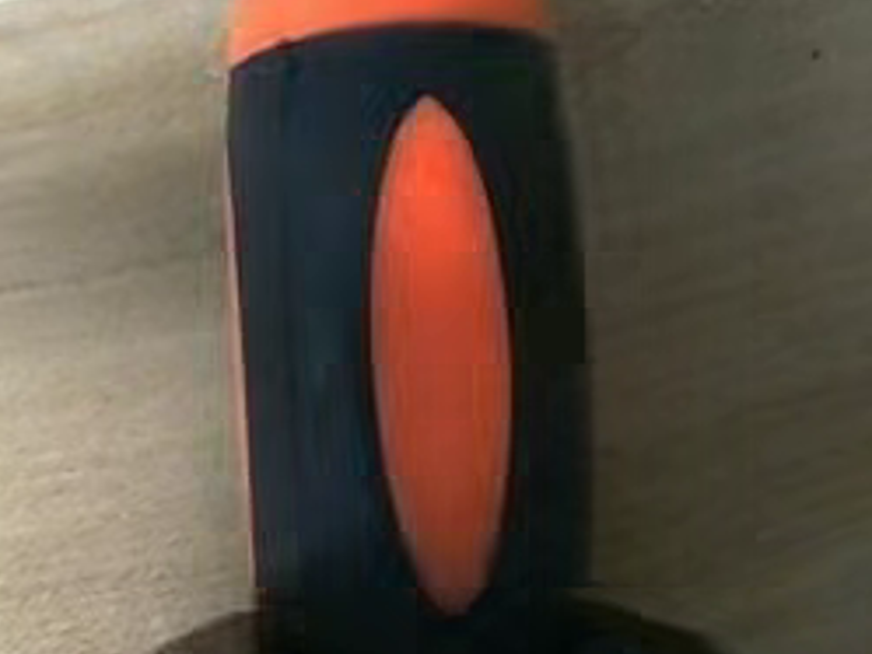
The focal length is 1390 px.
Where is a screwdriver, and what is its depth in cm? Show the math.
Position in the image: (407, 515)
Edges: (264, 619), (557, 595)
Span in the image = sqrt((557 - 264)**2 + (619 - 595)**2) = 294 px
Actual span ~ 2.0 cm
Distance from the camera = focal length * actual span / span in the image = 1390 * 2.0 / 294 = 9.5 cm
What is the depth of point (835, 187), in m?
0.11
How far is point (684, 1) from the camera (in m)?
0.11
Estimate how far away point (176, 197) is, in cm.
11.7
